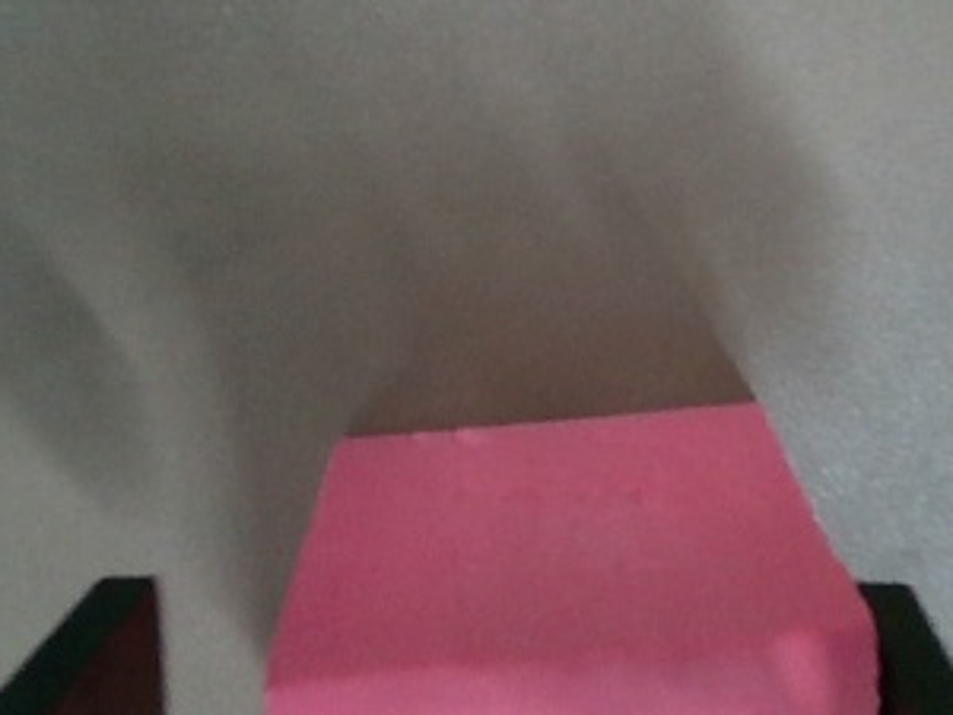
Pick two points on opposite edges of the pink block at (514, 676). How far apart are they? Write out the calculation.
True size: about 5.9 cm
Endpoints: (271, 681), (874, 670)
Apparent size = sqrt((874 - 271)^2 + (681 - 670)^2) = 603 px
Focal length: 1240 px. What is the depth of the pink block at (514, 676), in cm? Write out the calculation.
Depth = focal length * true size / apparent size = 1240 * 5.9 / 603 = 12.1 cm
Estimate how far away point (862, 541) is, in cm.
18.4
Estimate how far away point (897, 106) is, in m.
0.171
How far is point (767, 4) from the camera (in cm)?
16.7
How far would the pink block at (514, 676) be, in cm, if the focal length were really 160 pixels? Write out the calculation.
Depth = focal length * true size / apparent size = 160 * 5.9 / 603 = 1.6 cm
